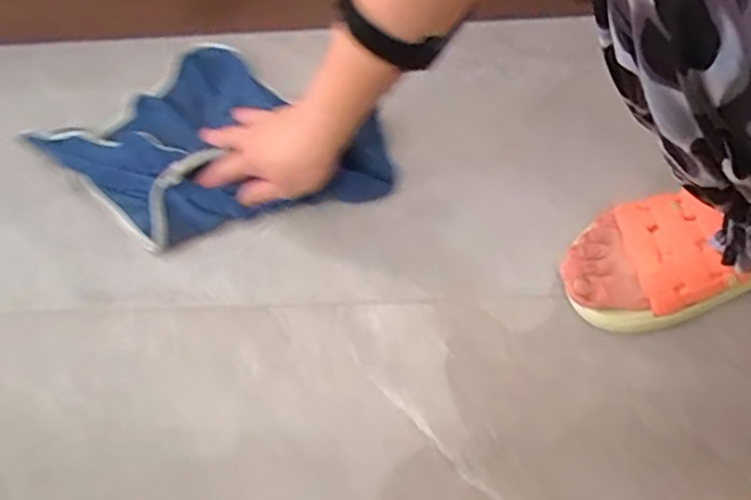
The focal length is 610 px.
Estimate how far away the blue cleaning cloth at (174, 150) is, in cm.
59.5
